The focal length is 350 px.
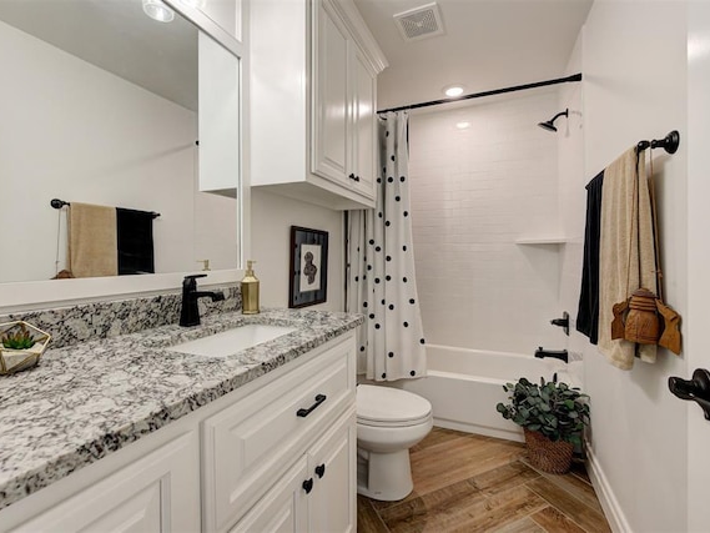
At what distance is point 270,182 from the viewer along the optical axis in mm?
1477

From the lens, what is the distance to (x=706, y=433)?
56cm

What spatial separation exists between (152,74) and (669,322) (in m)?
1.79

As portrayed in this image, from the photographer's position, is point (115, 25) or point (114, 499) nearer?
point (114, 499)

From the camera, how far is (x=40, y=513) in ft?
1.38

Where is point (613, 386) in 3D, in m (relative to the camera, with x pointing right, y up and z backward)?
(1.15, -0.53, -1.53)

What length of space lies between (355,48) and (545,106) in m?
1.72

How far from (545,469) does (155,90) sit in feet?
8.38

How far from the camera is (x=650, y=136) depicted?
1130 millimetres

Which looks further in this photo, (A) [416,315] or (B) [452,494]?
(A) [416,315]

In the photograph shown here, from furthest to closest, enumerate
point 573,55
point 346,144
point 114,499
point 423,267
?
1. point 423,267
2. point 573,55
3. point 346,144
4. point 114,499

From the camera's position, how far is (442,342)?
9.80ft

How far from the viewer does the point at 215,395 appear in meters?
0.65

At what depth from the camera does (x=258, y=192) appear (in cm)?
161

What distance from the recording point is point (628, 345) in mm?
1120

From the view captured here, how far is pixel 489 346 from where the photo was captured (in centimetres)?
283

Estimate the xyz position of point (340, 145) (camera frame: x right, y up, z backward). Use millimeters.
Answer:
(-67, 560, -1622)

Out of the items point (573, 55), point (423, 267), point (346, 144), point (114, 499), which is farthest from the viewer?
point (423, 267)

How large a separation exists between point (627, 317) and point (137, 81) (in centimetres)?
173

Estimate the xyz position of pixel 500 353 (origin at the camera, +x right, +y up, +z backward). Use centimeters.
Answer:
(116, -69, -275)

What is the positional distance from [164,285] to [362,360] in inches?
61.8

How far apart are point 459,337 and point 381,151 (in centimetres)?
164

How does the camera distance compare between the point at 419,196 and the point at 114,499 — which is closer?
the point at 114,499
